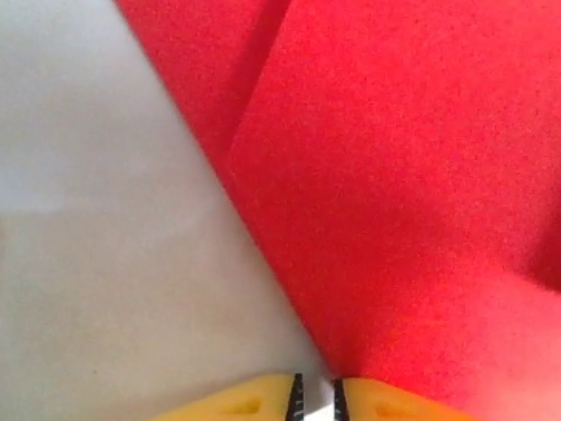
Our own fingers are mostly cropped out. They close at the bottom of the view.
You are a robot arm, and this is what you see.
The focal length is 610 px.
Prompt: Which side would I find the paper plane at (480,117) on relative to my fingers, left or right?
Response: right

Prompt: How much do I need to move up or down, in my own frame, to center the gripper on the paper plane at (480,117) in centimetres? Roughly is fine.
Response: up: 4 centimeters

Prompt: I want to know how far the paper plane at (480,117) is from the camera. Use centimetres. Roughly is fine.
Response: 8 centimeters

